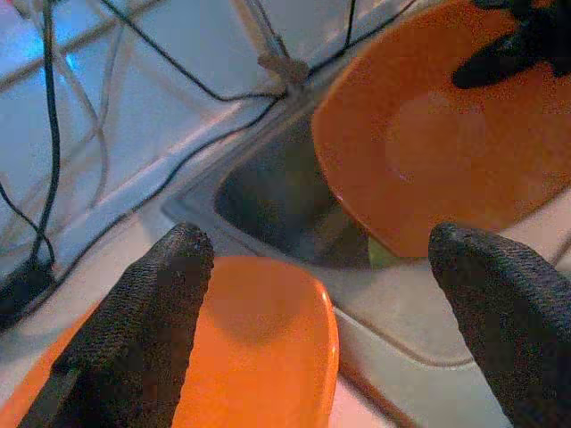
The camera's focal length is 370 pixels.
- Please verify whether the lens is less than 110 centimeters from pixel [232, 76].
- yes
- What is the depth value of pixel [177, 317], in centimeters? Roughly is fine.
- about 8 centimeters
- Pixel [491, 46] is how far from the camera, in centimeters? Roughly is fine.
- about 28 centimeters
